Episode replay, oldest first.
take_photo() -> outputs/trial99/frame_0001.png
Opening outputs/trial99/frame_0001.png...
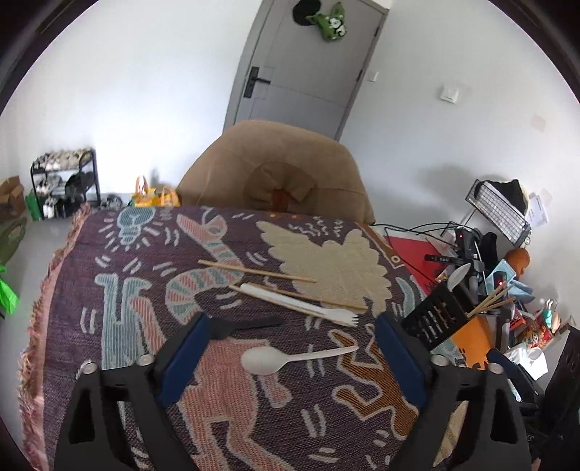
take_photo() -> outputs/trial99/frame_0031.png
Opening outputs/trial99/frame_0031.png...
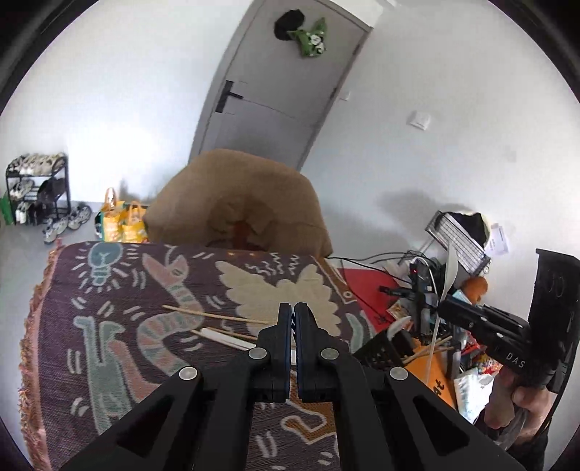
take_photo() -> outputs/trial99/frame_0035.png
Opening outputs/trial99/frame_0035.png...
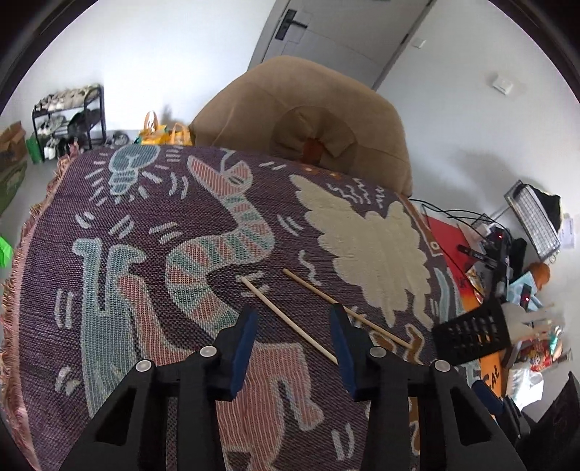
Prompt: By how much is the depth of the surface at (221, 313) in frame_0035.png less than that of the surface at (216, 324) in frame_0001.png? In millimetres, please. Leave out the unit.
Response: 63

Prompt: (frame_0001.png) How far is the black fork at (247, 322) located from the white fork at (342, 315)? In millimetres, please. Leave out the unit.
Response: 139

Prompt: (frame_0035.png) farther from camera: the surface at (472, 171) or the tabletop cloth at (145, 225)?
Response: surface at (472, 171)

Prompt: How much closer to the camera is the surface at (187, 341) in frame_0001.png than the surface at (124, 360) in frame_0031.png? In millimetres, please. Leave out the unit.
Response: 139

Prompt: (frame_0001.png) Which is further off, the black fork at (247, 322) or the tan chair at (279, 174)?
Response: tan chair

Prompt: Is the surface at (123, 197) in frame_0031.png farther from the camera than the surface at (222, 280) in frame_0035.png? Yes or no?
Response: Yes.

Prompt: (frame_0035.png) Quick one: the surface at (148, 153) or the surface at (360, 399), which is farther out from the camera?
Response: surface at (148, 153)

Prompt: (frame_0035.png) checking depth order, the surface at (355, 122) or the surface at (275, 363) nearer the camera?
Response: surface at (275, 363)

